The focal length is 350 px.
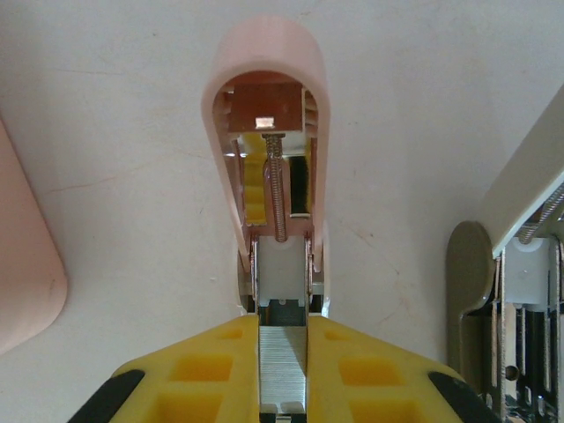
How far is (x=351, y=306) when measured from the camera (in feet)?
0.376

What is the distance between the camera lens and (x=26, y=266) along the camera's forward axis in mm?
100

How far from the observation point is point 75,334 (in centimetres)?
11.9

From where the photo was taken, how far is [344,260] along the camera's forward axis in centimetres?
11.7

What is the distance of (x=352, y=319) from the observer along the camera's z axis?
0.114 m

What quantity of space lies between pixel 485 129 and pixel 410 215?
4.1cm

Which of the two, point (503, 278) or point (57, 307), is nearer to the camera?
point (503, 278)

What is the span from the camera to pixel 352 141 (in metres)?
0.123

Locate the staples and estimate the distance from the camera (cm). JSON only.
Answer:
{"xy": [284, 368], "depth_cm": 9.3}

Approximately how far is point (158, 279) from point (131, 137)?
54mm

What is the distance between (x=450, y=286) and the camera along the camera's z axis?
11.0 cm

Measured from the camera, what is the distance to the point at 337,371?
0.064 meters

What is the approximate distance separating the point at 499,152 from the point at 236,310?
0.346 feet

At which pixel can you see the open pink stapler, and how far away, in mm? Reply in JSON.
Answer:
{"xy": [264, 62], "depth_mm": 52}

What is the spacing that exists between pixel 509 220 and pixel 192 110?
0.351 ft

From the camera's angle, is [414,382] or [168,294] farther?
[168,294]

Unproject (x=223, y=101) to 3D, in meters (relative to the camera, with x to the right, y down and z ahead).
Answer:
(-0.010, -0.019, 0.058)

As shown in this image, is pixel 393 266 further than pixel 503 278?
Yes

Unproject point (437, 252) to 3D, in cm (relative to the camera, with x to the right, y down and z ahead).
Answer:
(5.3, 1.4, 11.6)
